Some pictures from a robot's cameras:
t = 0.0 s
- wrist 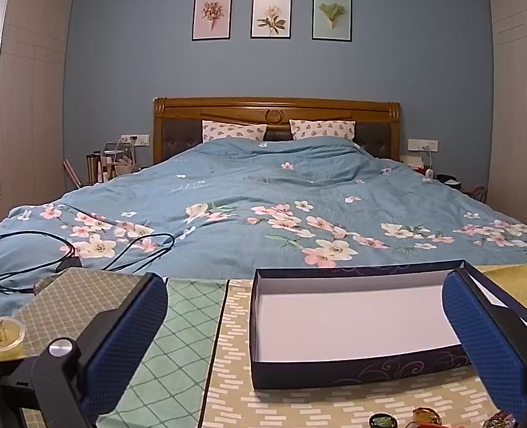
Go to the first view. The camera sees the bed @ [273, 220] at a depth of 2.8 feet.
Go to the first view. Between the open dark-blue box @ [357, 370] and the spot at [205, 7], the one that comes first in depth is the open dark-blue box @ [357, 370].
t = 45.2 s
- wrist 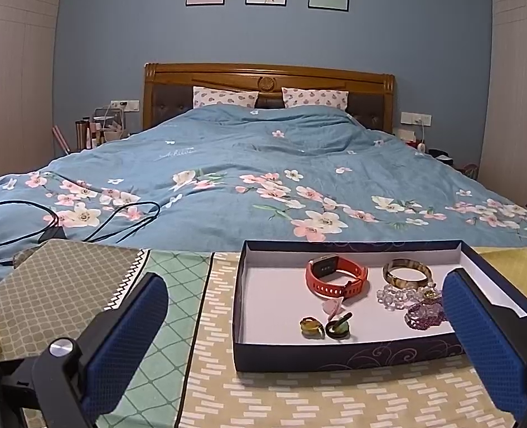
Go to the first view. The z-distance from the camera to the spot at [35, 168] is 7.3 feet.
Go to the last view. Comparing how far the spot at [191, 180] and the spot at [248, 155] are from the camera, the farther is the spot at [248, 155].
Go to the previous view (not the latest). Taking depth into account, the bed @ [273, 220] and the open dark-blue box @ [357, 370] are 2.0 feet apart.
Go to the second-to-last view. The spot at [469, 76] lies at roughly 7.2 feet from the camera.
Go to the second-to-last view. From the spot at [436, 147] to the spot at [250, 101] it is 4.7 feet.
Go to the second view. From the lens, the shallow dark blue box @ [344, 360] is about 0.8 feet away.
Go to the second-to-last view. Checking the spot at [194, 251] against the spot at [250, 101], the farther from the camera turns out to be the spot at [250, 101].
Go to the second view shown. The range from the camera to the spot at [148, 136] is 5.4 feet.
